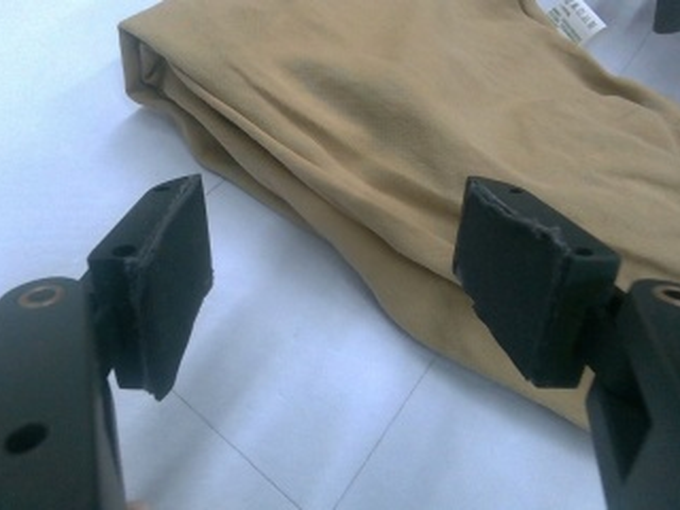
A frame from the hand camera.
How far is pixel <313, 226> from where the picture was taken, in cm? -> The depth is 15.0 cm.
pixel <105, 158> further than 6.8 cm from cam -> Yes
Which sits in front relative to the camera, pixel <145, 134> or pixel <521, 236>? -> Pixel <521, 236>, it seems.
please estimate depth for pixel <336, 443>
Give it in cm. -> 13.2 cm or so.
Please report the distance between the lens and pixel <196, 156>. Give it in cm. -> 15.8 cm or so.
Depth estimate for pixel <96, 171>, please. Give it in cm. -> Looks like 14.9 cm.
